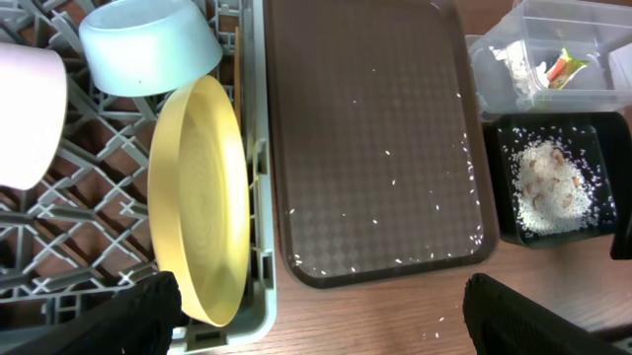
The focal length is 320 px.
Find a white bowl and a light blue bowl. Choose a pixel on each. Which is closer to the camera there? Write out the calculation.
White bowl: pixel (26, 108), depth ≈ 22.5 cm
Light blue bowl: pixel (147, 44), depth ≈ 25.0 cm
Compare the depths: 22.5 < 25.0
Closer to the camera: white bowl
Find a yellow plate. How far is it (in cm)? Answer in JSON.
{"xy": [203, 197], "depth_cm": 26.5}
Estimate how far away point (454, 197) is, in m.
0.438
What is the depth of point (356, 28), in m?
0.438
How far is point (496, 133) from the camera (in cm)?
47.6
